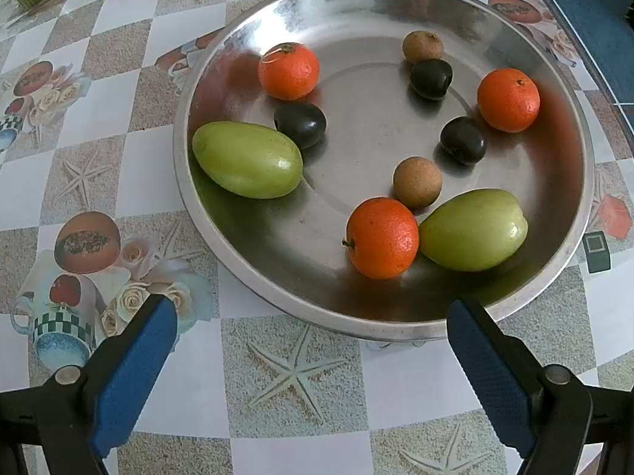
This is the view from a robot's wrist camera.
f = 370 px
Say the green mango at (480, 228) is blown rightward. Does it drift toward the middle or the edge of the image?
the edge
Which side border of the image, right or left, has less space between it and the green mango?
right
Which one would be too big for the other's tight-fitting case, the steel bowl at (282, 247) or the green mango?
the steel bowl
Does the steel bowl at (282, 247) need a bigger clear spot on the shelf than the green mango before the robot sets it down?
yes
